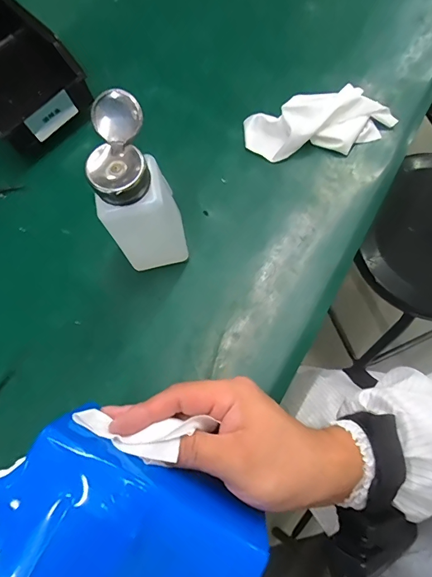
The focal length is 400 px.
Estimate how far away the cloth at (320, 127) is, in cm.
40.7
